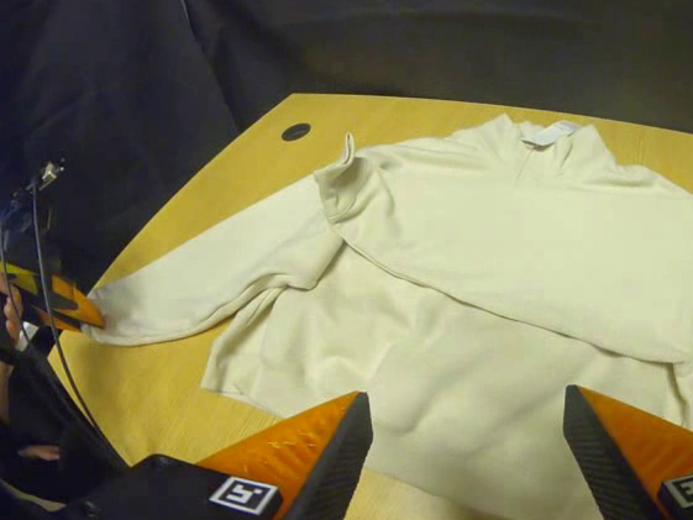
The spot at 683,420 is how far from the camera, in centimeters? Round it. Leave out the unit.
20

Next: the spot at 185,141 or the spot at 635,415, which is closer to the camera?
spot at 635,415

Between the spot at 656,474 and the spot at 167,414, which is further from where the shot was taken?
spot at 167,414

Please report the distance between the lens and the spot at 295,140. Measure in centimeters. Round it. Leave out the unit.
65

How far does the spot at 683,420 sit from the spot at 185,141, in centimeters? Round it. Leave out the unit.
111

what depth is the spot at 603,371 at
Measure in centimeters. Round it. Leave out the unit.
26

